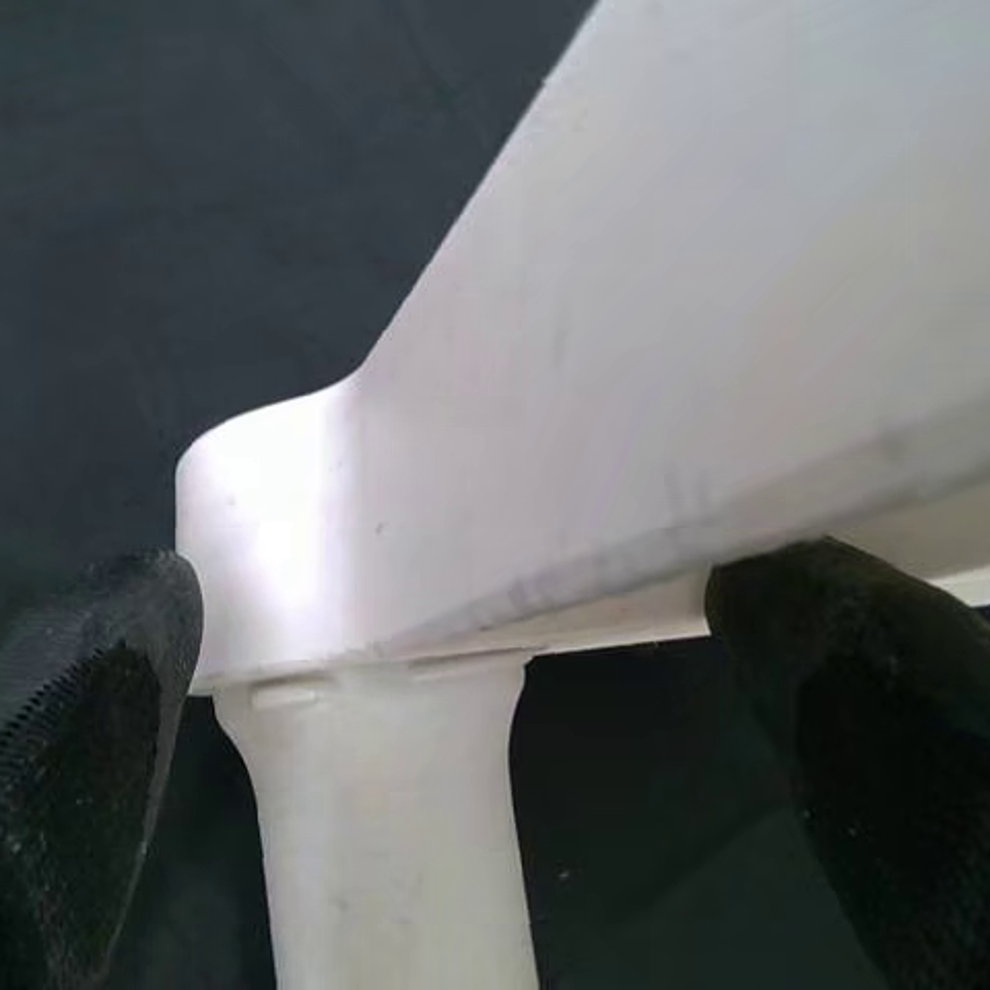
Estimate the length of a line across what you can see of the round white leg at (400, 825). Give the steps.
Real size ~ 3.4 cm
Edges: (263, 830), (512, 822)
Size in pixels = sqrt((512 - 263)**2 + (830 - 822)**2) = 249 px
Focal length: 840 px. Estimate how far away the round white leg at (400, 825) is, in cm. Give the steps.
Depth = focal length * real size / size in pixels = 840 * 3.4 / 249 = 11.5 cm
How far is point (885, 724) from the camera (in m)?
0.067
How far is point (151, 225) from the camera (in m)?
0.164
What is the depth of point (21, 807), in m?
0.061
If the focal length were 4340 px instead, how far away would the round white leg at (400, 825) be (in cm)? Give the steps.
Depth = focal length * real size / size in pixels = 4340 * 3.4 / 249 = 59.3 cm
